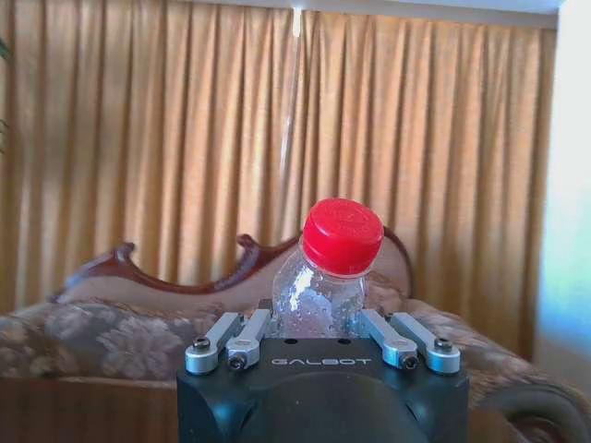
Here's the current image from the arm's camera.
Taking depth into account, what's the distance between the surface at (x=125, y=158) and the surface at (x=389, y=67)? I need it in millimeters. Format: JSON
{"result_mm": 1755}
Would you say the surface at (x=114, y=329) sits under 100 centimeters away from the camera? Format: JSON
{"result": false}
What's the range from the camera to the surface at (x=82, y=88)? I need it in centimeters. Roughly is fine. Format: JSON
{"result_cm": 221}
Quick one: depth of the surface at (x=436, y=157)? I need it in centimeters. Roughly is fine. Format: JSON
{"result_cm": 228}
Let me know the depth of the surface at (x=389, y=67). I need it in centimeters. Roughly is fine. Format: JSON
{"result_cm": 228}
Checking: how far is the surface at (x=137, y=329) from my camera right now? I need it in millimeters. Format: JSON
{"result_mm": 1434}
